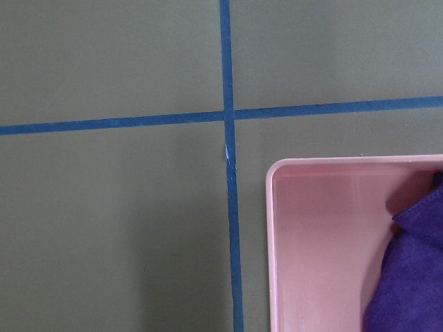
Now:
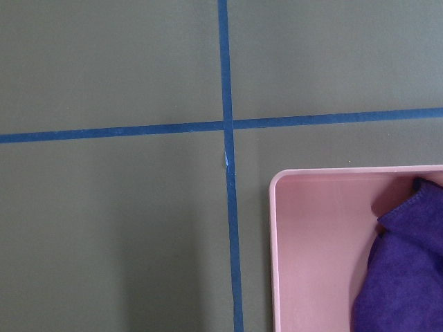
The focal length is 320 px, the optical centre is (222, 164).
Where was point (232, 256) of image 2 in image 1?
[232, 256]
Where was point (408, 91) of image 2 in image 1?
[428, 77]
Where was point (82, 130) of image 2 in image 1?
[78, 121]
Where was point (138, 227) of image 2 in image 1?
[133, 223]
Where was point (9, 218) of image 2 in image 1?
[4, 212]
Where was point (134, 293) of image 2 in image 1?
[129, 293]
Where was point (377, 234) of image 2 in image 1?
[392, 235]
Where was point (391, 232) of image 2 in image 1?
[408, 232]
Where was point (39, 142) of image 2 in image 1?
[34, 134]
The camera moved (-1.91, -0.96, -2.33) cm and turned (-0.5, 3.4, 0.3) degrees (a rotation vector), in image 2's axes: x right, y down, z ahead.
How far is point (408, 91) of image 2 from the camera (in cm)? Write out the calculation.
Same point in image 1: (428, 77)
Lens distortion: small
With the camera's turn undone = (428, 77) rotated by (0.5, -3.4, -0.3) degrees = (402, 76)
Disparity in y = 76 - 91 = -15 px
Pixels from centre = 76 - 164 = -88 px
Depth = (focal length * move down - pixels from centre * move ahead) / disparity = (320 * (-0.96) - (-88) * (-2.33)) / (-15) = (-307.2 - 205.04) / (-15) = -512.24 / (-15) = 34.1 cm
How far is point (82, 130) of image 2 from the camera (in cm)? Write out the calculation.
Same point in image 1: (78, 121)
Lens distortion: small
With the camera's turn undone = (78, 121) rotated by (0.5, -3.4, -0.3) degrees = (54, 118)
Disparity in x = 54 - 82 = -28 px
Pixels from centre = 54 - 222 = -168 px
Depth = (focal length * move right - pixels from centre * move ahead) / disparity = (320 * (-1.91) - (-168) * (-2.33)) / (-28) = (-611.2 - 391.44) / (-28) = -1002.64 / (-28) = 35.8 cm
